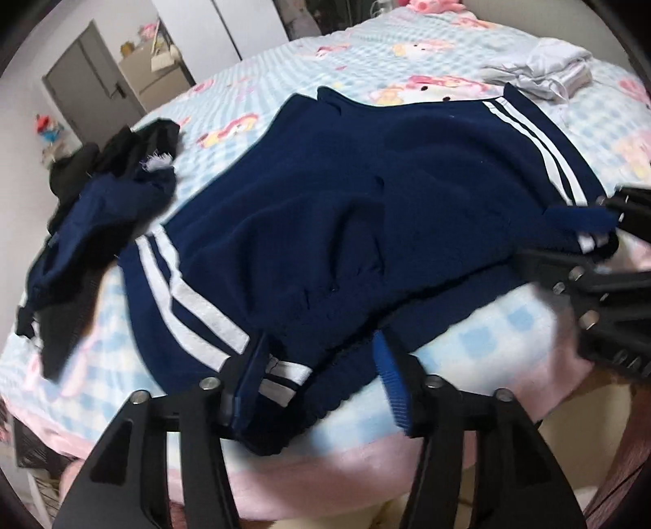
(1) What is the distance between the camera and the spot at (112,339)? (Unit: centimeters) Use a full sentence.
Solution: The spot at (112,339) appears at a camera distance of 14.4 cm.
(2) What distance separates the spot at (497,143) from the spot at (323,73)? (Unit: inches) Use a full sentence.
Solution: The segment joining the spot at (497,143) and the spot at (323,73) has a length of 17.5 in.
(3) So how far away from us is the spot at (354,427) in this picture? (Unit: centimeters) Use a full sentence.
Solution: Measured from the camera, the spot at (354,427) is 9.3 cm away.
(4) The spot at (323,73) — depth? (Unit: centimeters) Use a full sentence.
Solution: From the viewpoint of this photo, the spot at (323,73) is 41.6 cm away.
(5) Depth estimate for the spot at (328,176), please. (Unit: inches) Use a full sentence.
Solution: The camera sees the spot at (328,176) at a depth of 6.5 in.
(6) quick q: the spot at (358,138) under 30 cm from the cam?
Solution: yes
